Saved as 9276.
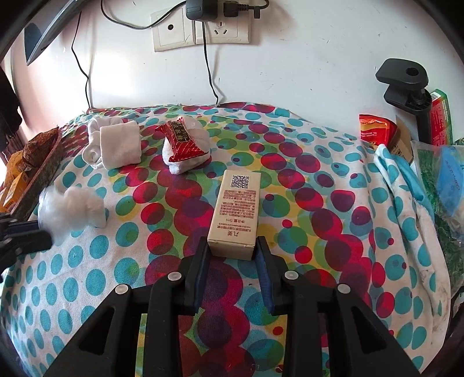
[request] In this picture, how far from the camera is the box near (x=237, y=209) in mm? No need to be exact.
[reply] From the lens, the box near (x=237, y=209) is about 116 millimetres away.
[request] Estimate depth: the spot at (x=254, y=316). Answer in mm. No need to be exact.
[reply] The spot at (x=254, y=316) appears at a camera distance of 96 millimetres.
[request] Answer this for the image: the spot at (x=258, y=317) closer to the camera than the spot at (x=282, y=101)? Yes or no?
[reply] Yes
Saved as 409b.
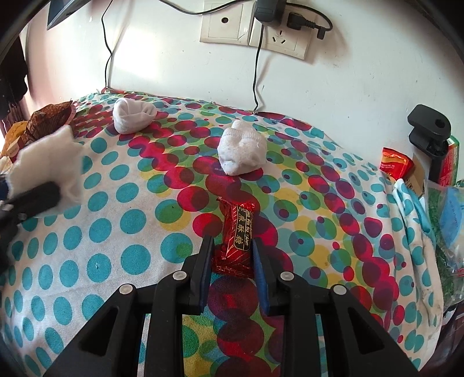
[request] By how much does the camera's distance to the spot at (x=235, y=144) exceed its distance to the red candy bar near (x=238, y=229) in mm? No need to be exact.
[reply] From the viewpoint, the spot at (x=235, y=144) is farther than the red candy bar near (x=238, y=229) by approximately 46 millimetres.
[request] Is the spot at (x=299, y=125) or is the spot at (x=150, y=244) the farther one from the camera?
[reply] Between the spot at (x=299, y=125) and the spot at (x=150, y=244), the greater distance from the camera belongs to the spot at (x=299, y=125).
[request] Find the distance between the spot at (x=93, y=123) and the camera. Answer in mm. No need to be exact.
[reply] Relative to the camera, the spot at (x=93, y=123) sits at a depth of 231 millimetres.
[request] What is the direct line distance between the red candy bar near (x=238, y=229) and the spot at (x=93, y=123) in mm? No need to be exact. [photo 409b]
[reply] The distance of the red candy bar near (x=238, y=229) from the spot at (x=93, y=123) is about 319 millimetres.
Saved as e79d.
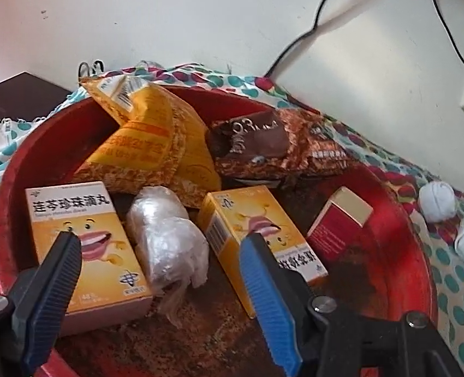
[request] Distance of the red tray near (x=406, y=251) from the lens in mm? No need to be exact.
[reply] The distance from the camera to the red tray near (x=406, y=251) is 268 millimetres.
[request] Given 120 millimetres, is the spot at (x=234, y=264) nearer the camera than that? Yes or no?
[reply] No
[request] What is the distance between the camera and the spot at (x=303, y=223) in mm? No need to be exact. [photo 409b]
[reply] The camera sees the spot at (x=303, y=223) at a depth of 152 millimetres.
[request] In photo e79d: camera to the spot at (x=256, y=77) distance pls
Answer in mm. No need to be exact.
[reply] The camera depth at the spot at (x=256, y=77) is 483 millimetres.
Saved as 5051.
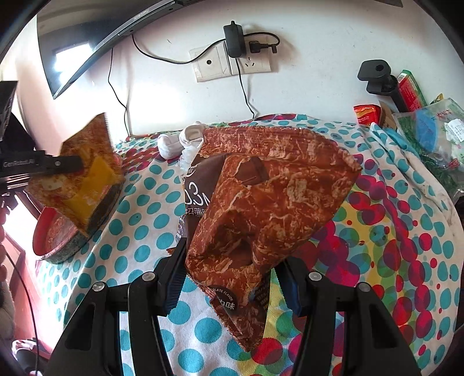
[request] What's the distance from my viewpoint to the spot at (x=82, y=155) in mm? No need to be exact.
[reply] From the lens, the spot at (x=82, y=155) is about 156 millimetres away.
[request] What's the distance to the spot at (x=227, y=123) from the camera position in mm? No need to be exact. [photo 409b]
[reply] In camera coordinates, the spot at (x=227, y=123) has a depth of 246 millimetres.
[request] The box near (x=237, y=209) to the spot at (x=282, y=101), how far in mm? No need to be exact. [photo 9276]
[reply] The box near (x=237, y=209) and the spot at (x=282, y=101) sit about 224 millimetres from each other.
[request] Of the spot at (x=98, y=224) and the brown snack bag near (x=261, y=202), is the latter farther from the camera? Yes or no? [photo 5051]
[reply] No
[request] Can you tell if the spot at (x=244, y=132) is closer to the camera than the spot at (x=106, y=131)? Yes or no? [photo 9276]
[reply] No
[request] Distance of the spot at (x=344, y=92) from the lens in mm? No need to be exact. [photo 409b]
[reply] The spot at (x=344, y=92) appears at a camera distance of 198 millimetres.
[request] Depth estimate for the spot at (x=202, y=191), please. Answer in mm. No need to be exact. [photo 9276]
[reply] The camera is separated from the spot at (x=202, y=191) by 164 millimetres.
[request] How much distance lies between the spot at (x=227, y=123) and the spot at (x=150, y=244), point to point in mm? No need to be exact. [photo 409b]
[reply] Straight-line distance, the spot at (x=227, y=123) to the spot at (x=150, y=244): 198 millimetres.
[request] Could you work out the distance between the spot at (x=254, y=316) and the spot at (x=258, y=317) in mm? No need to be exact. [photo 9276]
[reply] The real-world distance between the spot at (x=254, y=316) and the spot at (x=258, y=317) is approximately 3 millimetres.
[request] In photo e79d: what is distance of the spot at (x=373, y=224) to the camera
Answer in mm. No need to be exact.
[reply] The spot at (x=373, y=224) lies at roughly 312 millimetres from the camera.
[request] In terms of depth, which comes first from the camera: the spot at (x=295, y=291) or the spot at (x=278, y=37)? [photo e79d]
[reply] Of the spot at (x=295, y=291) and the spot at (x=278, y=37), the one in front from the camera's view is the spot at (x=295, y=291).
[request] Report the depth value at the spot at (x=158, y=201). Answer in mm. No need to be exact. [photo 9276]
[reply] The distance from the camera to the spot at (x=158, y=201) is 158 millimetres.
